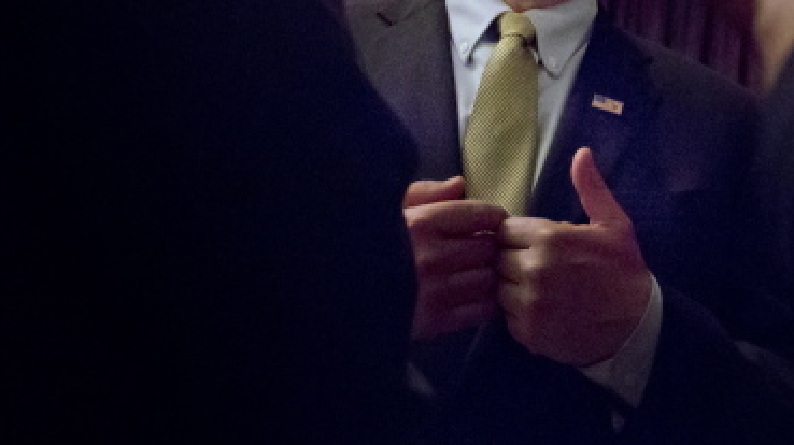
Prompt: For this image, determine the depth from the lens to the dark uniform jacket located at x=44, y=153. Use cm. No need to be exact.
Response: 105 centimetres

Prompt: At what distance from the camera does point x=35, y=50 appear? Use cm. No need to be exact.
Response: 104 centimetres

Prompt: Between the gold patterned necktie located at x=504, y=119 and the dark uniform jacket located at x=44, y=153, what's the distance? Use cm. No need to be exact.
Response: 88 centimetres

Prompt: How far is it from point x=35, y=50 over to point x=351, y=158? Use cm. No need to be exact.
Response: 17 centimetres

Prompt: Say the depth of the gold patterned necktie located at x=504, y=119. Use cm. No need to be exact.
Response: 189 centimetres

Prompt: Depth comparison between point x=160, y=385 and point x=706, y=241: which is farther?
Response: point x=706, y=241

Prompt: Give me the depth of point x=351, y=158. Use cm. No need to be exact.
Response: 111 centimetres

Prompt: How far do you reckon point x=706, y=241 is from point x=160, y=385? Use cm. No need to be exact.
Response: 84 centimetres

